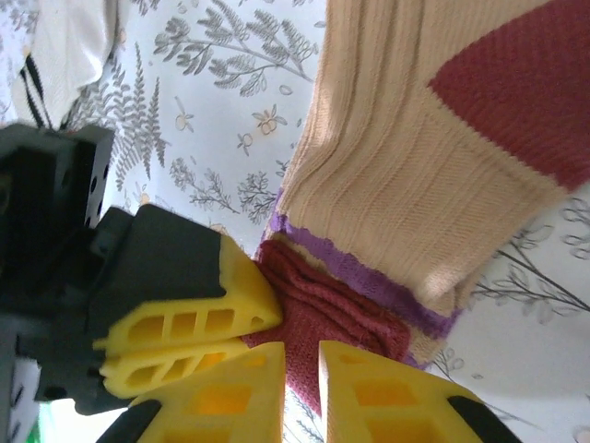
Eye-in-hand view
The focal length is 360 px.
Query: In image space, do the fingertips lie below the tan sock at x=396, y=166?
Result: yep
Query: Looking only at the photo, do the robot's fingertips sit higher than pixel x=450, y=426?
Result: yep
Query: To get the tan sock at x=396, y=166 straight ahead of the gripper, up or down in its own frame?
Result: up
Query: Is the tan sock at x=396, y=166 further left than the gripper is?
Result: nope
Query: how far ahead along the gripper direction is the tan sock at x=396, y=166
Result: 4.3 cm
